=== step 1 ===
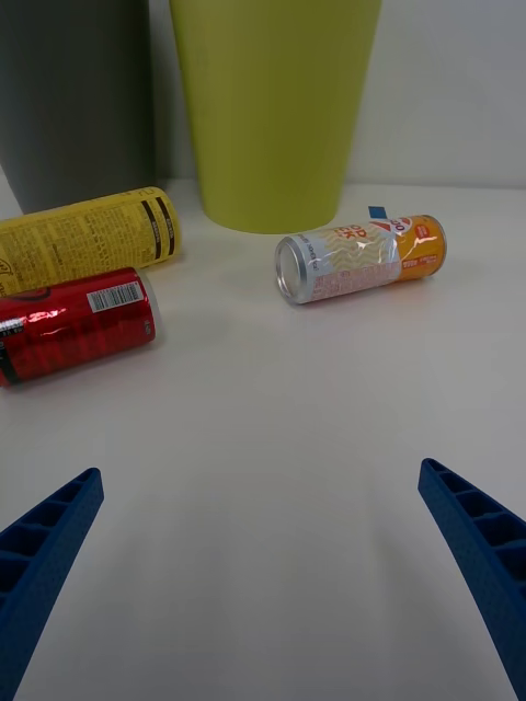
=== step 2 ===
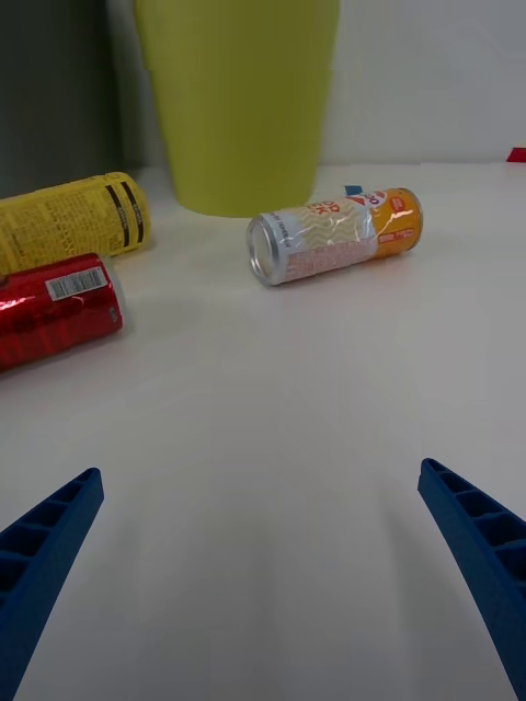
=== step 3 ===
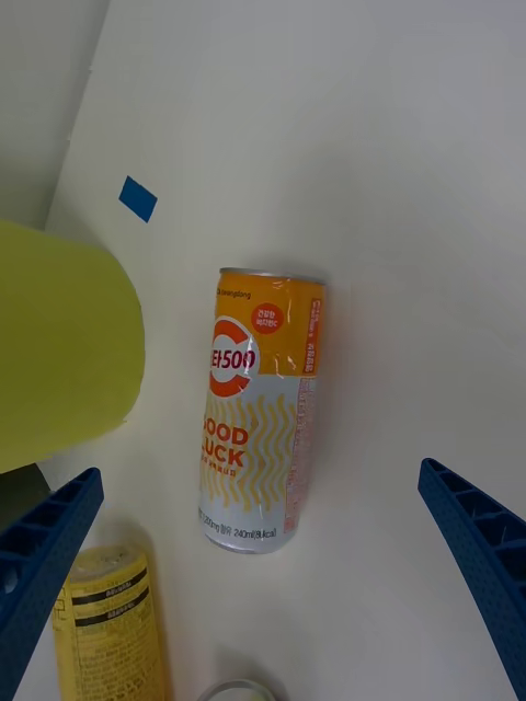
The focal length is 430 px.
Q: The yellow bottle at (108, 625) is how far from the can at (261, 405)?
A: 18.7 cm
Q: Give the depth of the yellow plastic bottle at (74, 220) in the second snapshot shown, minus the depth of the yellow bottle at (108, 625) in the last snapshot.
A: 5.9 cm
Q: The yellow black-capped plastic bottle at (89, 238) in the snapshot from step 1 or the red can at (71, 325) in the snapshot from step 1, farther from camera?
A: the yellow black-capped plastic bottle
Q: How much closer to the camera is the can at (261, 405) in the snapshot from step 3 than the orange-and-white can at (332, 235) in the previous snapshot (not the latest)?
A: 12.2 cm
